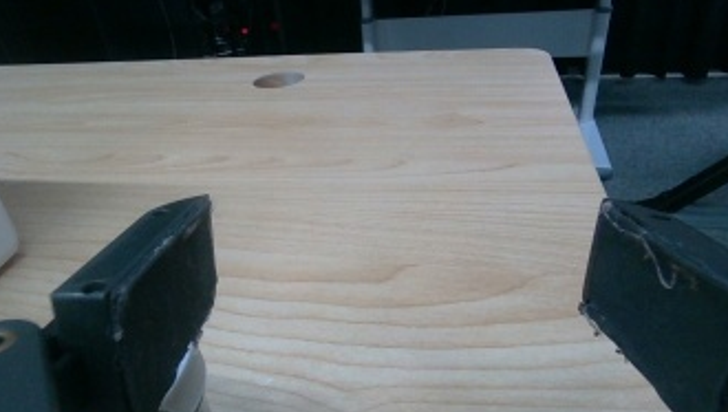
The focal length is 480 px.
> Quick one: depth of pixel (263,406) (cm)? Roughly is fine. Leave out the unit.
16
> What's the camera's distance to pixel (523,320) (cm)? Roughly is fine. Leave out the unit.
18
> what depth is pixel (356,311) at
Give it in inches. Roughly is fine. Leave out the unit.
8
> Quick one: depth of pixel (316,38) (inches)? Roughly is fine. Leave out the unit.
79
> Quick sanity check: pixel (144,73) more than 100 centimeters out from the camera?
no
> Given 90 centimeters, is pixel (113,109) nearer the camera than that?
yes
